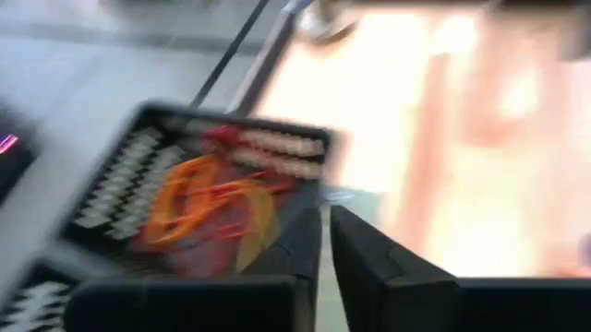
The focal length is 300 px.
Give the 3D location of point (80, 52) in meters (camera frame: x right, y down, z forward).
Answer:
(-1.818, -0.977, 2.473)

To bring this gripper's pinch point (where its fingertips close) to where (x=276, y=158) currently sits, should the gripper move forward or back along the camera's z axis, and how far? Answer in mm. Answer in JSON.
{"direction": "forward", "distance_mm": 89}

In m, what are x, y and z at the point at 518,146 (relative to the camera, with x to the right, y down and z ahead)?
(0.256, -0.026, 0.344)

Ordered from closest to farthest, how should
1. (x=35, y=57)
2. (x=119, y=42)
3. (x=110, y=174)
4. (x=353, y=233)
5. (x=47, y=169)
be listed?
1. (x=353, y=233)
2. (x=110, y=174)
3. (x=47, y=169)
4. (x=119, y=42)
5. (x=35, y=57)

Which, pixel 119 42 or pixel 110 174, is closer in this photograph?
pixel 110 174

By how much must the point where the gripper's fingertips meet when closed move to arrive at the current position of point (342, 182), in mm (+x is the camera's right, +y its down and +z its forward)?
(45, -2, 267)

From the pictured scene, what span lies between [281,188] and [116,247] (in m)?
0.122

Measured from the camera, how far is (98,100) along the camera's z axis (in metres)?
2.064

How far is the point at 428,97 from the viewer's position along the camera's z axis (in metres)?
0.407

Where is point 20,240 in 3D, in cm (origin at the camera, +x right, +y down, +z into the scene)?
(-150.7, 38.9, 160.8)

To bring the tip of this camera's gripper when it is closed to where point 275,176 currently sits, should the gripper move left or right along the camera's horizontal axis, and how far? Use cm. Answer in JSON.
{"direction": "left", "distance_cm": 2.6}

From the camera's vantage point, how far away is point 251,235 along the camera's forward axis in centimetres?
20.2

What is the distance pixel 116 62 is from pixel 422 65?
8.161 feet

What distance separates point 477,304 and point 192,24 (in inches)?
102.84

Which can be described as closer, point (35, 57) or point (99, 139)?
point (99, 139)

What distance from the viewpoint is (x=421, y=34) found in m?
0.467

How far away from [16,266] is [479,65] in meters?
2.136

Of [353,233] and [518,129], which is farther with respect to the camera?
[518,129]

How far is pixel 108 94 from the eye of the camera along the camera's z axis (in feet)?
6.802

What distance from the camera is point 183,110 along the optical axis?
0.204 m

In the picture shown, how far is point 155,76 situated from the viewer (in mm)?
2039

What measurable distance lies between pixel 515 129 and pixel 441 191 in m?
0.121

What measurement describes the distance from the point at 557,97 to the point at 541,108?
2.5cm

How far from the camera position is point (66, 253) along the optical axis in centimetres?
16.9

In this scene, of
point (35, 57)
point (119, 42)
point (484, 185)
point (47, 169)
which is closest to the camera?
point (484, 185)

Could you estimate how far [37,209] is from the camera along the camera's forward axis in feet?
5.553

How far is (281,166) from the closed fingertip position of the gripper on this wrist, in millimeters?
98
